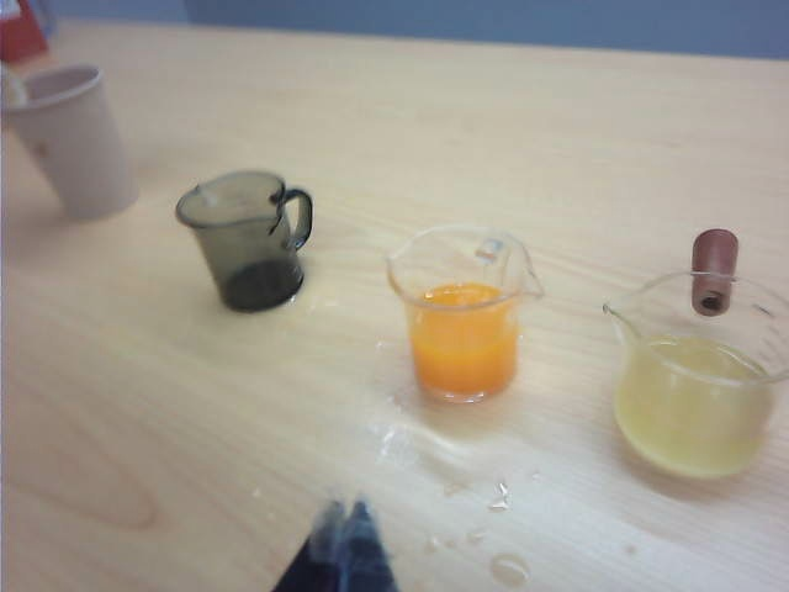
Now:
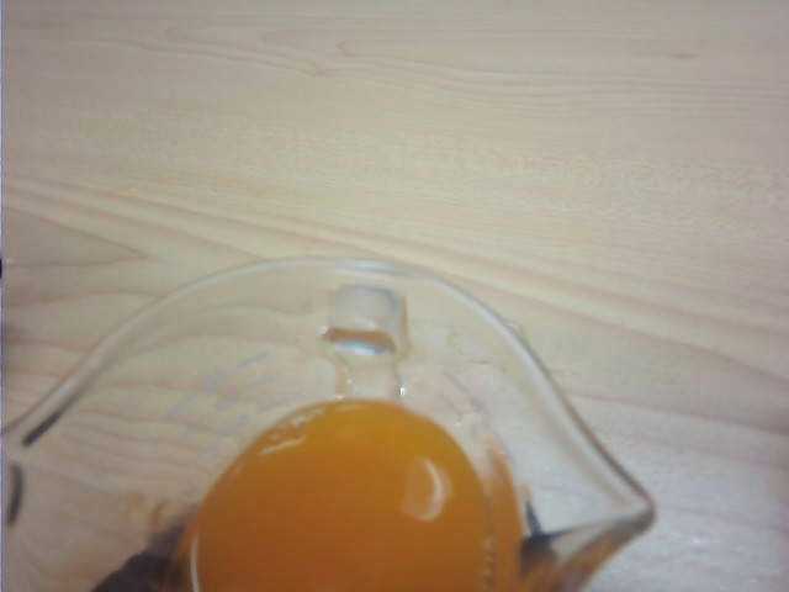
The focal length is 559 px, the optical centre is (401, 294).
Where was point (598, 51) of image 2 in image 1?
[623, 140]
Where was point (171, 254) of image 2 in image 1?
[379, 234]
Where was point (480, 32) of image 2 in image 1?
[553, 123]
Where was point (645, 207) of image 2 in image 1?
[621, 228]
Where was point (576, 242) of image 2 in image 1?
[581, 241]
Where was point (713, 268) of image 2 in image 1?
[645, 256]
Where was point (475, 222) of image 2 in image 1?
[532, 229]
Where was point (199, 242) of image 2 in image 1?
[392, 229]
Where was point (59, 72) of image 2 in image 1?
[297, 132]
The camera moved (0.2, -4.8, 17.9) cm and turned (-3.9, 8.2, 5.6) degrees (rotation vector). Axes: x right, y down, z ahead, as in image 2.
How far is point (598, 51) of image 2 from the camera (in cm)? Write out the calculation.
Match in image 1: (623, 140)
Lens distortion: small
Without the rotation = (623, 140) rotated by (3.9, -8.2, -5.6) degrees = (521, 89)
Shift in x = 521 - 598 = -77 px
Pixels from centre = 521 - 401 = 120 px
Depth = (focal length · move right - pixels from centre · move ahead) / shift = (559 · 0.2 - 120 · 17.9) / (-77) = (111.8 - 2148) / (-77) = -2036.2 / (-77) = 26.4 cm
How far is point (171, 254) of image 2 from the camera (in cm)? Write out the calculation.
Match in image 1: (379, 234)
Lens distortion: small
Without the rotation = (379, 234) rotated by (3.9, -8.2, -5.6) degrees = (289, 200)
Shift in x = 289 - 171 = 118 px
Pixels from centre = 289 - 401 = -112 px
Depth = (focal length · move right - pixels from centre · move ahead) / shift = (559 · 0.2 - (-112) · 17.9) / 118 = (111.8 - (-2004.8)) / 118 = 2116.6 / 118 = 17.9 cm
